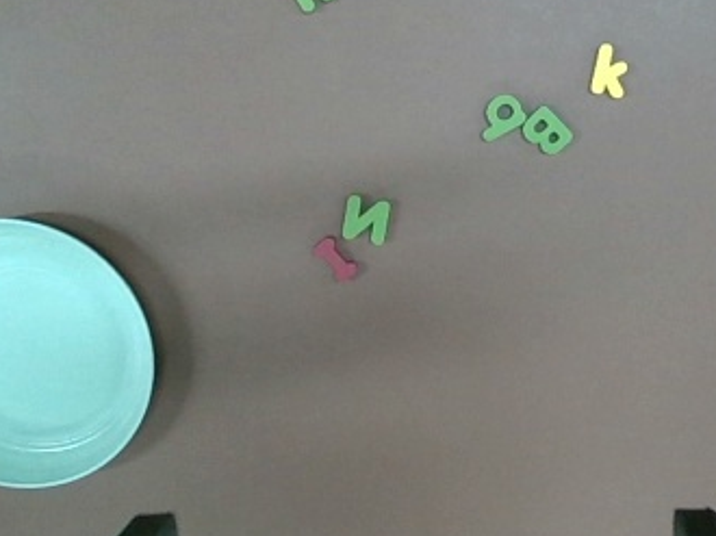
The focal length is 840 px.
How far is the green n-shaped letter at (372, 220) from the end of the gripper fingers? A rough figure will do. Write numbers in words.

seventeen inches

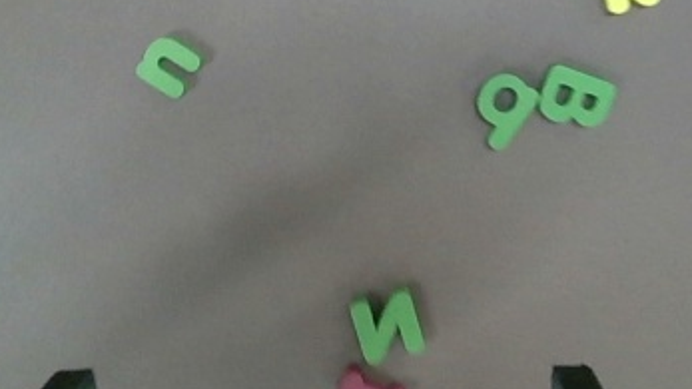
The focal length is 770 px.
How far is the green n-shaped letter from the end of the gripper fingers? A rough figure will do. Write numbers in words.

eight inches

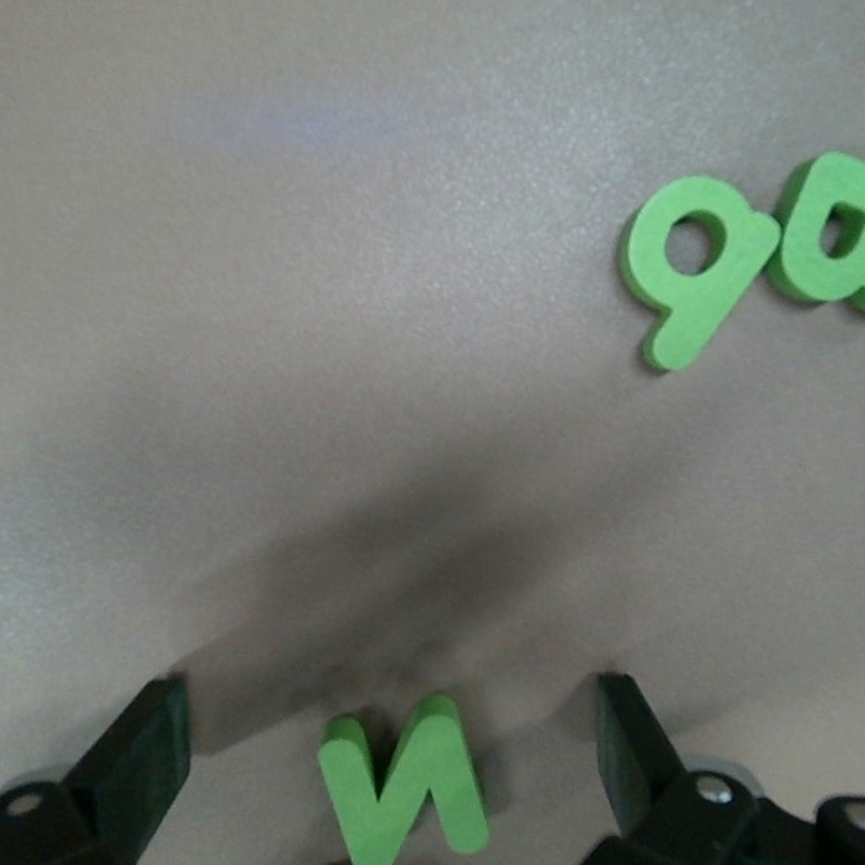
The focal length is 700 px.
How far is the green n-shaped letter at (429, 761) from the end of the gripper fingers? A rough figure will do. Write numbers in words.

one inch

